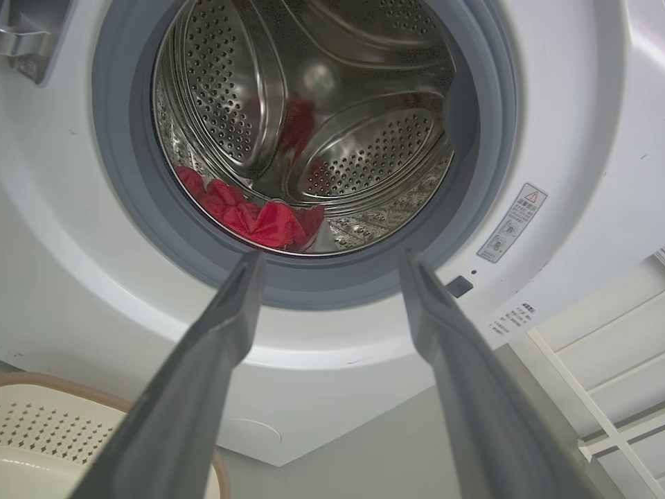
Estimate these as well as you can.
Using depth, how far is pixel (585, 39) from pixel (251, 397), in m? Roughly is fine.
0.49
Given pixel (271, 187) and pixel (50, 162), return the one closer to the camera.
pixel (50, 162)
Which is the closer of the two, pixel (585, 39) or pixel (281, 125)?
pixel (585, 39)
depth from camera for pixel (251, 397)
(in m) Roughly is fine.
0.45
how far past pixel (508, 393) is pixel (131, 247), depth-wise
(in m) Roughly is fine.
0.27
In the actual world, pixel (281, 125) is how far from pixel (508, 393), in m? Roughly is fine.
0.64
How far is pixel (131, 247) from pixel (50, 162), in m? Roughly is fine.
0.10
